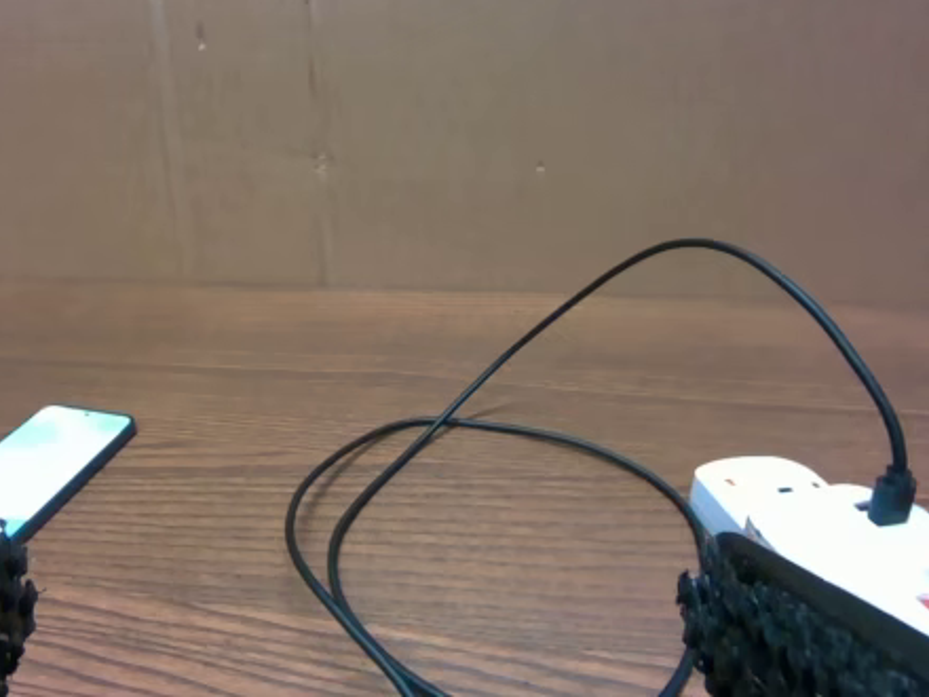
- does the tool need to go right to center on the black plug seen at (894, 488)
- Yes
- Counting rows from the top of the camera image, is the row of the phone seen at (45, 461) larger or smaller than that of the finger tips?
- Smaller
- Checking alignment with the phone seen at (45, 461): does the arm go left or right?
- Left
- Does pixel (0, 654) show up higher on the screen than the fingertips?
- No
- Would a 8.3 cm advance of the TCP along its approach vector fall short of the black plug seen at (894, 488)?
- Yes
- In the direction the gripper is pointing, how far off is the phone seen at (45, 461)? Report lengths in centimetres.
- 26.7 cm
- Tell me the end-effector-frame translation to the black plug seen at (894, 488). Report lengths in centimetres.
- 20.3 cm to the right / 10.0 cm down / 14.1 cm forward
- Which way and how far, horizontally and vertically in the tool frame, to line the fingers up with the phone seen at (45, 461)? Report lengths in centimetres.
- 19.9 cm to the left / 18.3 cm down
